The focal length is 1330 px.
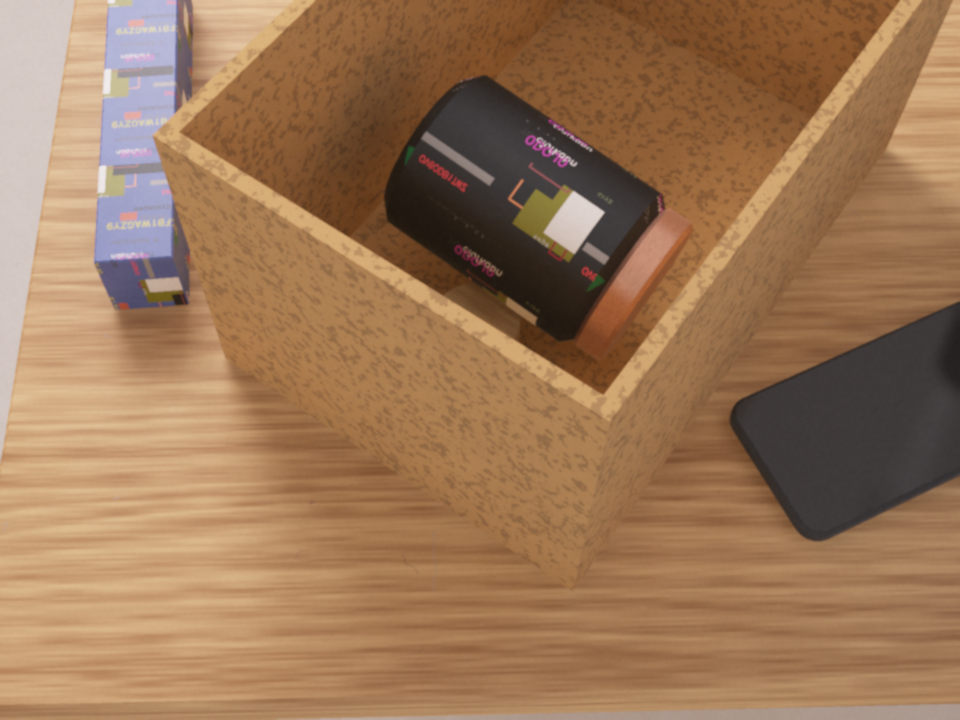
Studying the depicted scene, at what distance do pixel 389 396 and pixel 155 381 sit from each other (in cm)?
14.8

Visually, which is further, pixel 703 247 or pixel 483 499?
pixel 703 247

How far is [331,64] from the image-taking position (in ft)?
1.836

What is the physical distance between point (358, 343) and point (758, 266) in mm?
163

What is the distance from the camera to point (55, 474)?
608 millimetres

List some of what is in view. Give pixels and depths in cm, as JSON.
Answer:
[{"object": "jar", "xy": [533, 214], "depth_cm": 55.6}]

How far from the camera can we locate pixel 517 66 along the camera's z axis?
72.3cm

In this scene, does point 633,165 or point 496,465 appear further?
point 633,165

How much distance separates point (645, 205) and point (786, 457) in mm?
138

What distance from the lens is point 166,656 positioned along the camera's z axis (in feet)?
1.865

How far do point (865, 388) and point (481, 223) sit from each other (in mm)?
203

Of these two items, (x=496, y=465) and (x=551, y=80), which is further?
(x=551, y=80)

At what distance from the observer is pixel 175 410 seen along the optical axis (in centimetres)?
62.5

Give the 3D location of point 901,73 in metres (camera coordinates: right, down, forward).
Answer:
(0.187, -0.127, 0.591)

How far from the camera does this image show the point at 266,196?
477 mm

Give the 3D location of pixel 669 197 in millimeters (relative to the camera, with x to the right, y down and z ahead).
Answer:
(97, -83, 682)

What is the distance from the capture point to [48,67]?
150.8cm

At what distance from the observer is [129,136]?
2.124 ft
